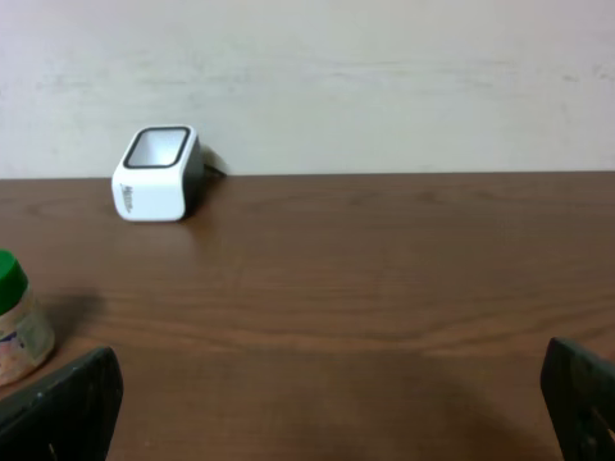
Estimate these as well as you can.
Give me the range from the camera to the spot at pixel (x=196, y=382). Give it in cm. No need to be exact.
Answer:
I'd estimate 30 cm.
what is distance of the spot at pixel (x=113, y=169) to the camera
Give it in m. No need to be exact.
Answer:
Roughly 0.65 m from the viewpoint.
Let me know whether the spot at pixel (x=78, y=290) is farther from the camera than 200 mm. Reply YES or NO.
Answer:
YES.
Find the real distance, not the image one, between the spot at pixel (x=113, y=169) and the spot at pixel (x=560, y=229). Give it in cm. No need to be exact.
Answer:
Best guess: 62 cm.
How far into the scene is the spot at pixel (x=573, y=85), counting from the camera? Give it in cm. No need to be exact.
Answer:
Looks like 51 cm.
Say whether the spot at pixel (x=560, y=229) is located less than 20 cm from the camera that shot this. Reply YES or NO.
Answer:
NO.
